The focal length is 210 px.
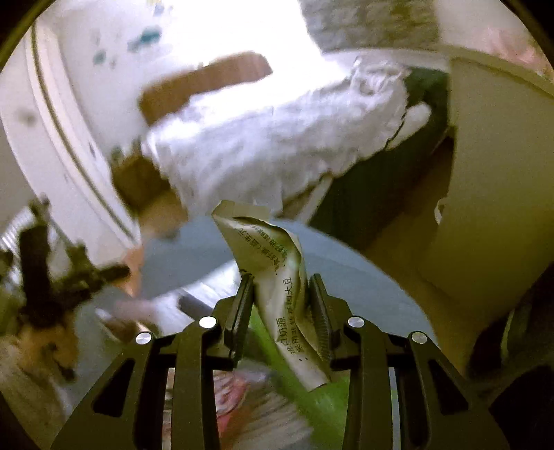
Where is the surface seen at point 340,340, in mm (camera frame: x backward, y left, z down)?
(-70, -23, 40)

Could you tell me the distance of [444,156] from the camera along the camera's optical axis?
1.031m

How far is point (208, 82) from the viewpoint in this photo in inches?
71.49

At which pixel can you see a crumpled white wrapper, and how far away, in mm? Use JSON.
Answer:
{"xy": [277, 277], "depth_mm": 115}

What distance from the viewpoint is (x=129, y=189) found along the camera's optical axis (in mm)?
1627

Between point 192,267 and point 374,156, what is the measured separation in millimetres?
613

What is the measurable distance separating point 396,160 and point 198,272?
76.4 cm

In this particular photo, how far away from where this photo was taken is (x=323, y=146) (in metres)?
0.564

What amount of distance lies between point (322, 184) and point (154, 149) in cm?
157.9

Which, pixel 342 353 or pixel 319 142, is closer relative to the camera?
pixel 342 353

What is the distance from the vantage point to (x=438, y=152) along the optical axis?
101.1 centimetres

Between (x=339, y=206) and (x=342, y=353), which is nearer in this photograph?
(x=342, y=353)

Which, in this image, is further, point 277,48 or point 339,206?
point 277,48

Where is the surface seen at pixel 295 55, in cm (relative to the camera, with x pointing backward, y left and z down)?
(-172.6, -18.3, -189.1)

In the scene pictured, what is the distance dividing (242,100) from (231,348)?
2.083m

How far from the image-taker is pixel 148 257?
30.9 cm

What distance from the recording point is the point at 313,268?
21.5 cm

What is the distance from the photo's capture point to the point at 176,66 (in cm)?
160.0
